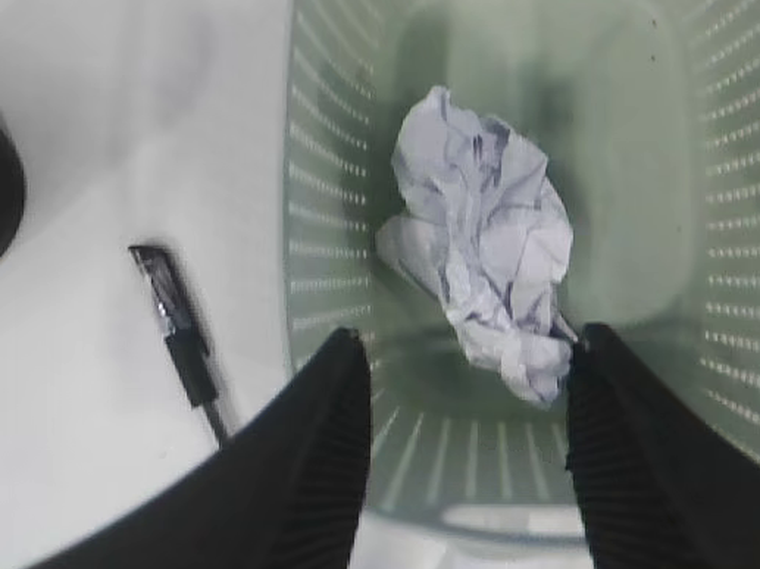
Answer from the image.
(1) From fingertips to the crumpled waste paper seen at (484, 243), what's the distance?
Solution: About 4.5 inches.
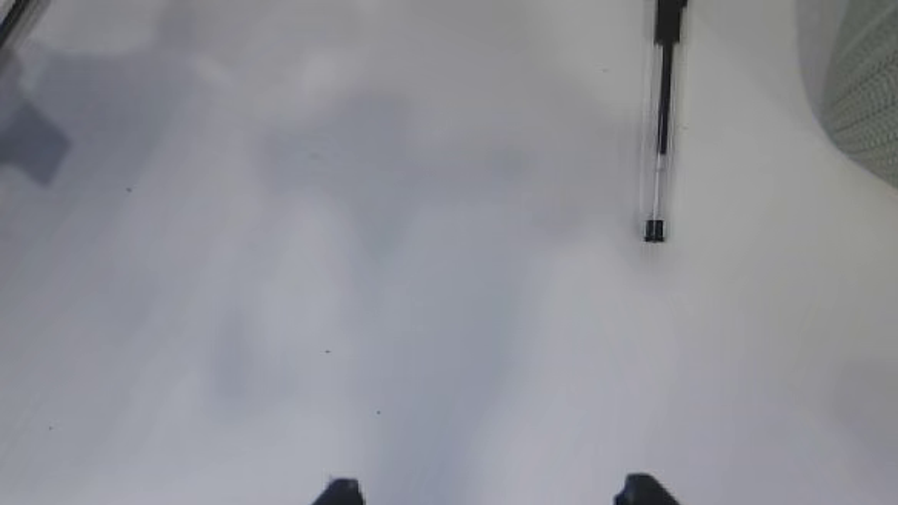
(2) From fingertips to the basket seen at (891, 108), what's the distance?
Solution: About 8.5 inches.
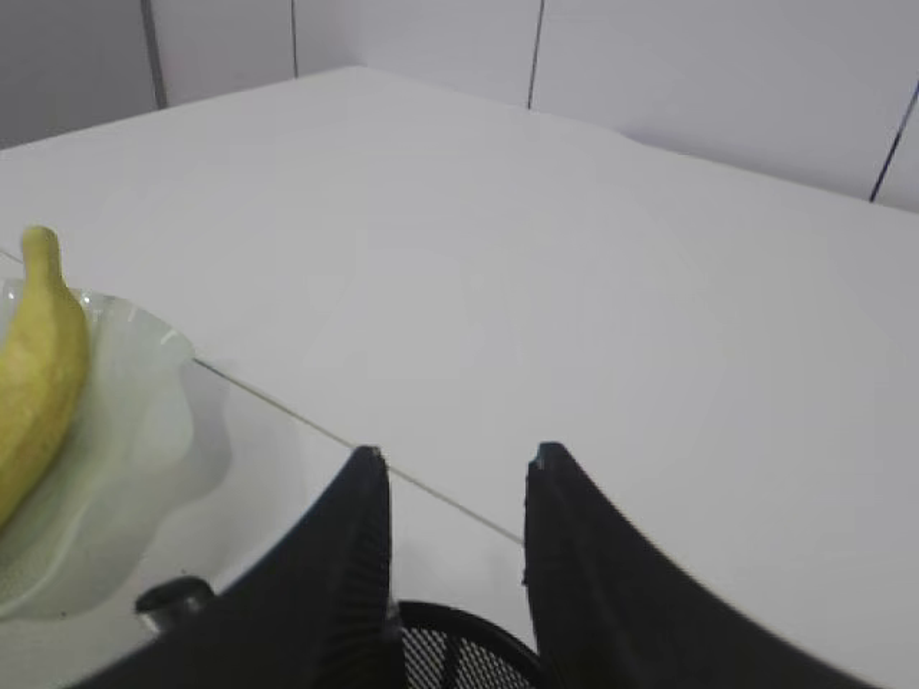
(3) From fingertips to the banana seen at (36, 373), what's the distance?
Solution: About 11.6 inches.
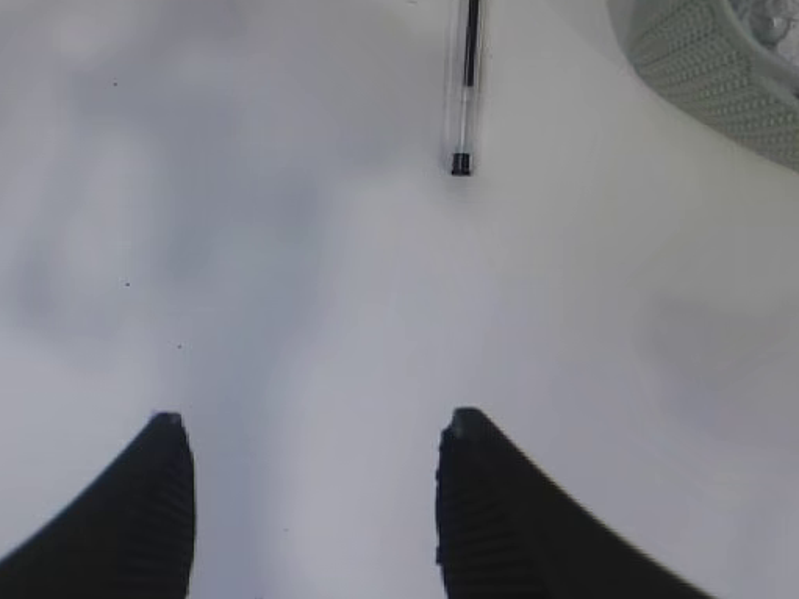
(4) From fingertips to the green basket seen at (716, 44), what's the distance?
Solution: About 8.1 inches.
